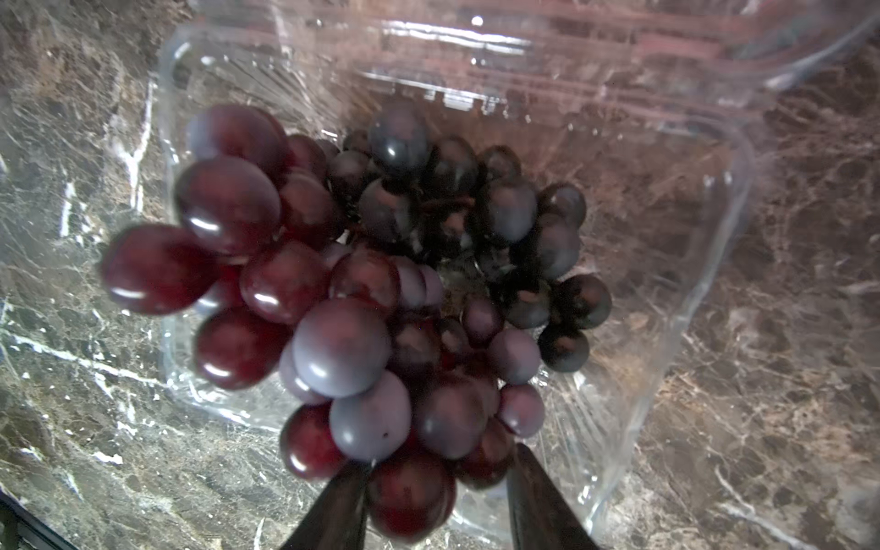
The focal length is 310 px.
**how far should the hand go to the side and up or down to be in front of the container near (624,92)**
About 7.1 centimetres right and 9.6 centimetres up.

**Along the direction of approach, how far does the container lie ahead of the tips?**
Approximately 7.4 centimetres.

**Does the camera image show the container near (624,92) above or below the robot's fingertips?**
In the camera image, the container near (624,92) is above the robot's fingertips.

